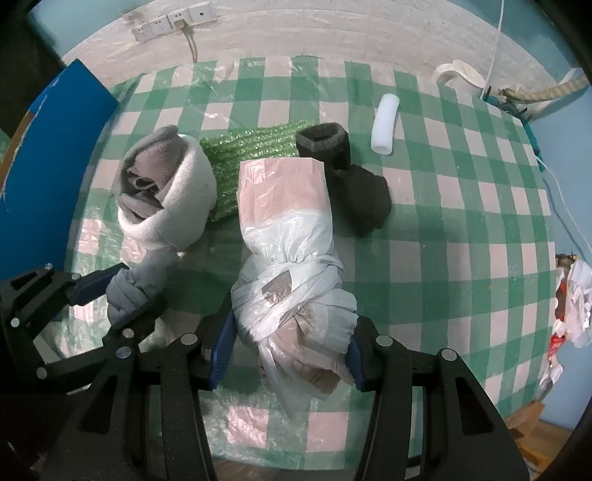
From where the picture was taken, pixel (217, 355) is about seventy-four millimetres away.
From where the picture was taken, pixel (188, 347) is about seventy-three millimetres away.
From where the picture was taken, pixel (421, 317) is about one hundred fifty-seven millimetres away.
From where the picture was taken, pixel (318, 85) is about one hundred ninety-six millimetres away.
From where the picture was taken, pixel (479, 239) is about one hundred sixty-five millimetres away.
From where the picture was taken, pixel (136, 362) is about sixty-two millimetres away.
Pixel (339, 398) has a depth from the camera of one hundred thirty-nine millimetres.
